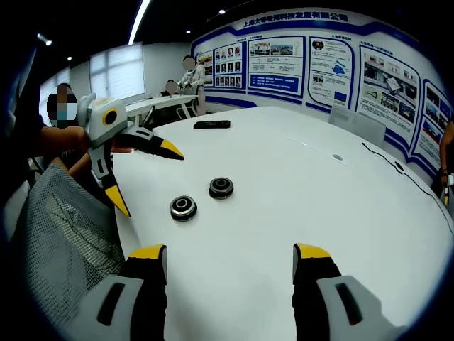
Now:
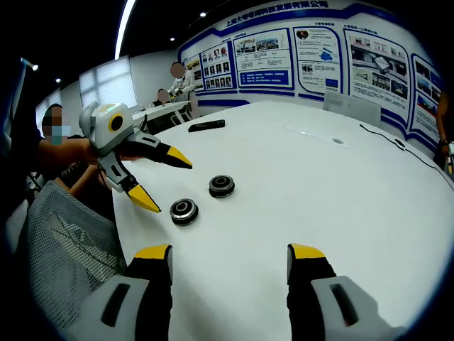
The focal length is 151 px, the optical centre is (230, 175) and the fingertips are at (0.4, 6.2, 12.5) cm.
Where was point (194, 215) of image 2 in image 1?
[192, 212]
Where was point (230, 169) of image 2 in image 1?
[231, 172]
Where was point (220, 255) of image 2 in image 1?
[214, 254]
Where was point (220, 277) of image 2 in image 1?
[213, 276]
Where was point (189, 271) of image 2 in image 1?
[184, 268]
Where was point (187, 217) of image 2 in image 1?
[186, 214]
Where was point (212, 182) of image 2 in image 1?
[212, 183]
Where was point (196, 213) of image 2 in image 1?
[195, 211]
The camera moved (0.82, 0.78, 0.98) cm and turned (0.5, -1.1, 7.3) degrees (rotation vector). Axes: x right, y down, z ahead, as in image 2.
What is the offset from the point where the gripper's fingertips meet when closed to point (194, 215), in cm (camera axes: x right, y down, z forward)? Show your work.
Same point in image 1: (192, 212)
Lens distortion: small
Corrected for the turn = (192, 212) rotated by (-0.5, 1.1, -7.3) degrees = (200, 218)
Shift in x = 200 - 194 = 6 px, too small to triangulate
Estimated depth ~ 20.8 cm
Right of the camera ~ -5.2 cm
Down from the camera ~ 5.6 cm
From the fingertips = (right, down, depth) - fingertips = (-5.2, 5.6, 20.8) - (0.4, 6.2, 12.5) = (-5.6, -0.6, 8.3) cm
Between the fingers? no
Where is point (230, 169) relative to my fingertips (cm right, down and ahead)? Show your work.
Same point in image 1: (231, 172)
Lens distortion: small
Corrected for the turn = (231, 172) rotated by (-0.5, 1.1, -7.3) degrees = (234, 173)
Shift in x = 234 - 230 = 4 px, too small to triangulate
Estimated depth ~ 31.8 cm
Right of the camera ~ 0.2 cm
Down from the camera ~ -1.4 cm
From the fingertips = (right, down, depth) - fingertips = (0.2, -1.4, 31.8) - (0.4, 6.2, 12.5) = (-0.2, -7.6, 19.3) cm
Between the fingers? no
